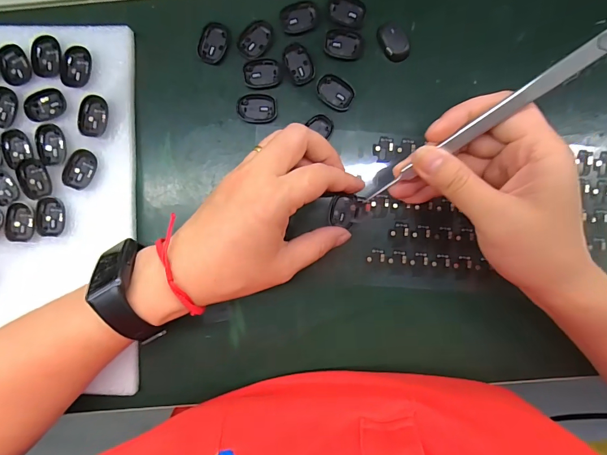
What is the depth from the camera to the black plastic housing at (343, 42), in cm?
25.8
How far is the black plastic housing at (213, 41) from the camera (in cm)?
25.8
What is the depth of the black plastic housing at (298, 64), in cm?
25.9
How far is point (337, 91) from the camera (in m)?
0.257
